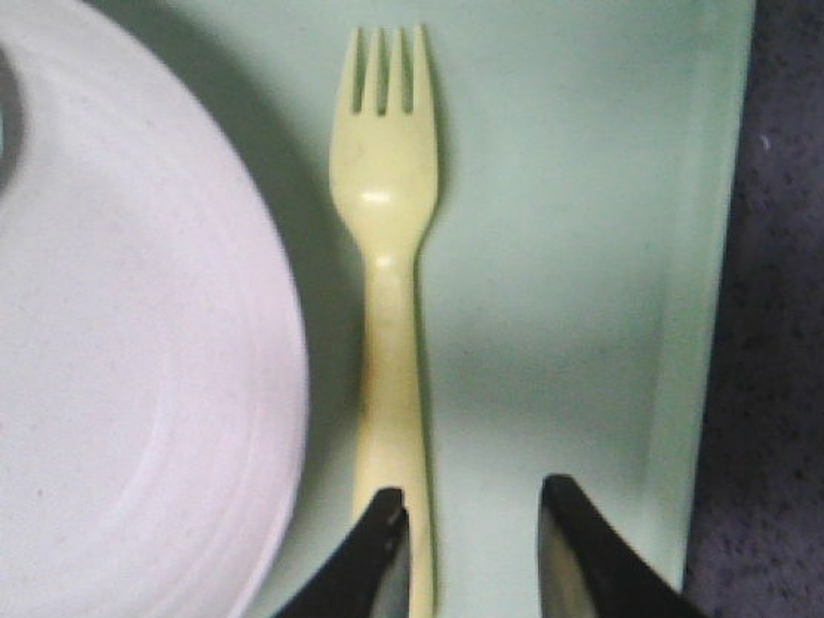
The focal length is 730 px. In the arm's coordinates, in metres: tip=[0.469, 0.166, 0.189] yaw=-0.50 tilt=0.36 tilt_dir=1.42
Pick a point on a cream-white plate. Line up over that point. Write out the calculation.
Cream-white plate: pixel (153, 354)
Spot straight below the gripper: (520, 459)
Offset right in the picture ≈ -0.091 m
Offset up in the picture ≈ 0.029 m
Picture right, in the arm's axes = (cos(yaw), sin(yaw)) = (cos(-0.50), sin(-0.50)) = (0.878, -0.479)
Picture up, in the arm's axes = (-sin(yaw), cos(yaw)) = (0.479, 0.878)
Move = offset right × picture right + offset up × picture up = -0.091 × (0.878, -0.479) + 0.029 × (0.479, 0.878) = (-0.066, 0.069) m
Target = tip + move = (0.469, 0.166) + (-0.066, 0.069) = (0.403, 0.235) m
Length of the move = √((-0.066)² + 0.069²) = 0.095 m
Already lined up (within 0.02 m)? 0.095 ≥ 0.02, so no
